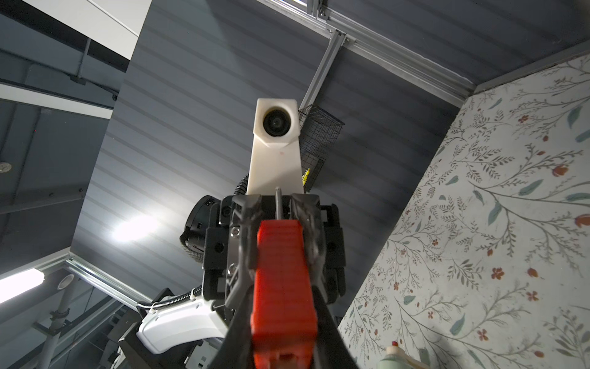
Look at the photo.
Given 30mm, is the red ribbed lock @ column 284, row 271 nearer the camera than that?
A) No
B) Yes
A
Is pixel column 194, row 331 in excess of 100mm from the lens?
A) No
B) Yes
B
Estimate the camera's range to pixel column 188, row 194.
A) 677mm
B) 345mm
A
